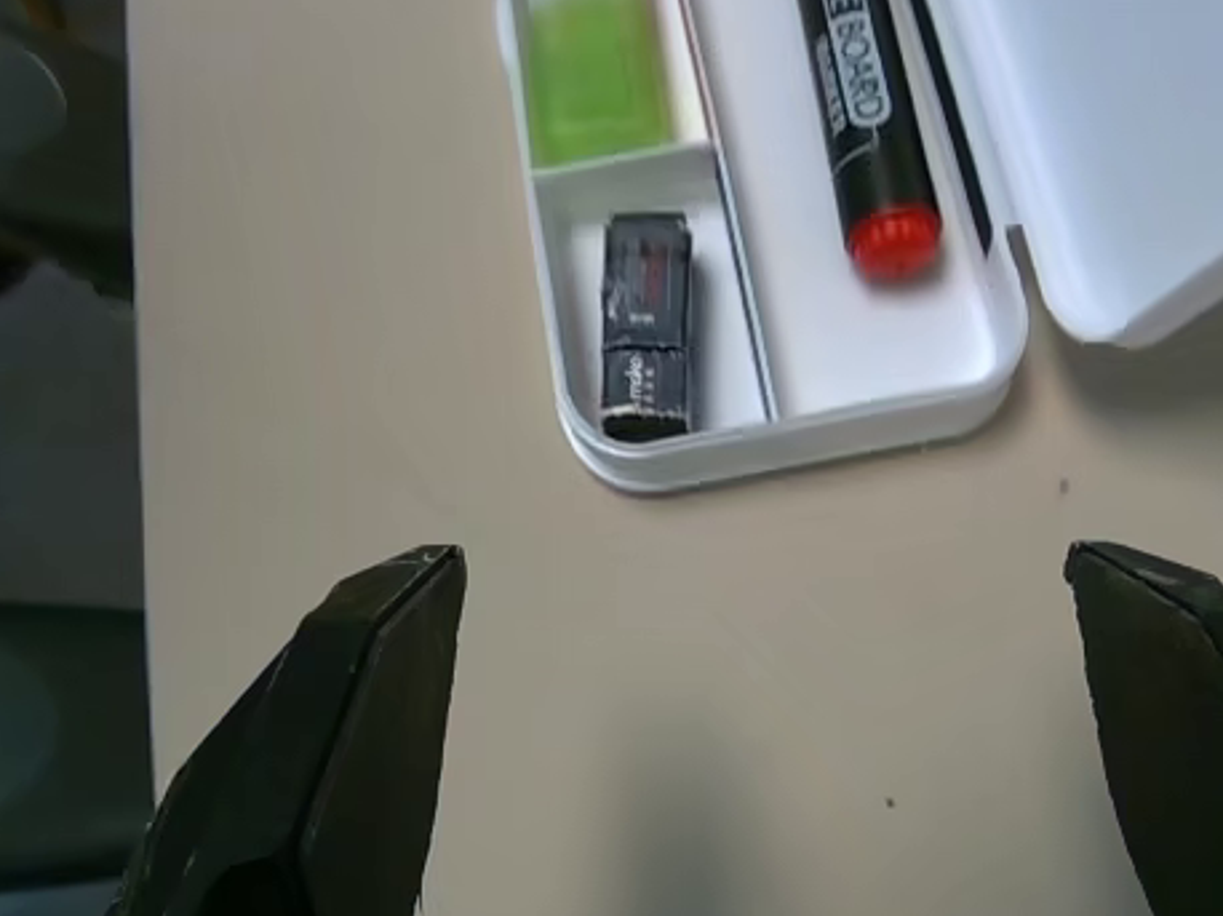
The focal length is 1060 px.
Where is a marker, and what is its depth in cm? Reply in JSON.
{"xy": [887, 201], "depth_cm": 19.5}
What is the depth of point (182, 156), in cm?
22.5
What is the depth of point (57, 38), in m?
0.409
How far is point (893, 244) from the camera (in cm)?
19.6
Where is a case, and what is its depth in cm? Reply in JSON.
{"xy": [1194, 68], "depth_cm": 16.4}
